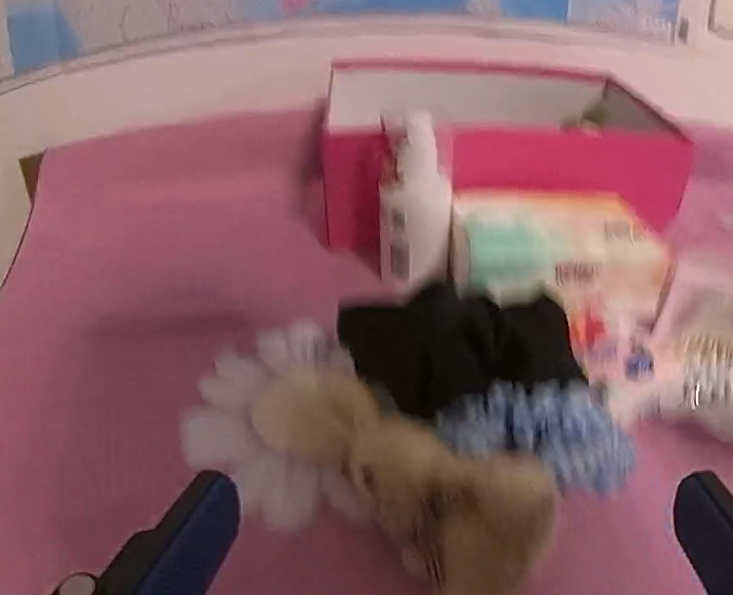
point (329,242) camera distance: 15 in
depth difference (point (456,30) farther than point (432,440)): 11 in
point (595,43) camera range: 18 in
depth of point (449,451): 7 in
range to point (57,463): 9 in
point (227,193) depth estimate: 19 in
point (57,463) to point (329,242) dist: 9 in
